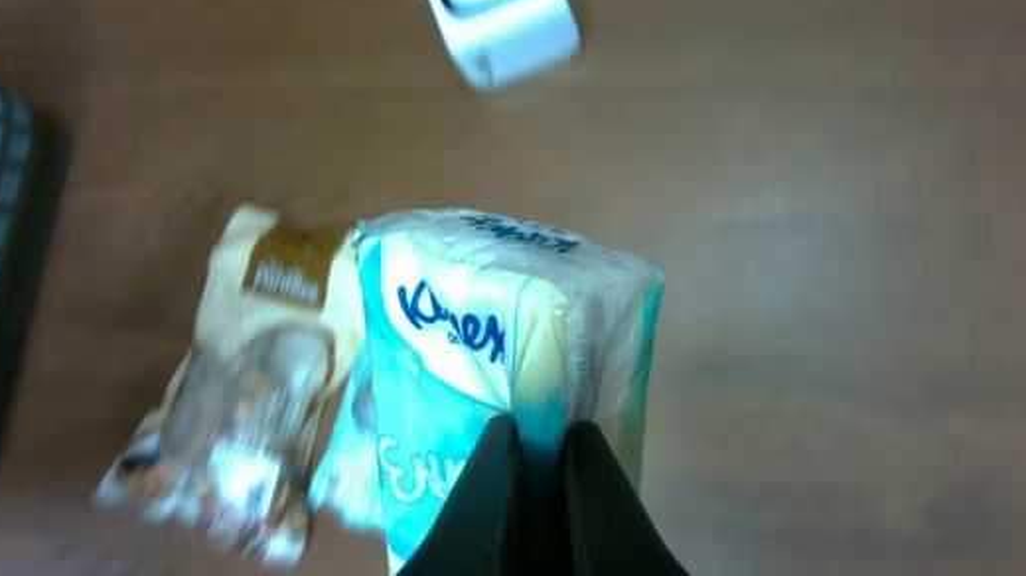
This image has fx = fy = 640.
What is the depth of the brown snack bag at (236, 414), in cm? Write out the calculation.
Actual span: about 21.5 cm
Edge pixels: (198, 525), (302, 229)
Span in the image = sqrt((302 - 198)^2 + (525 - 229)^2) = 314 px
Depth = focal length * actual span / span in the image = 640 * 21.5 / 314 = 43.8 cm
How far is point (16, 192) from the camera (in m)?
0.51
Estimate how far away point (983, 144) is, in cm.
40.6
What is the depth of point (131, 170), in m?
0.55
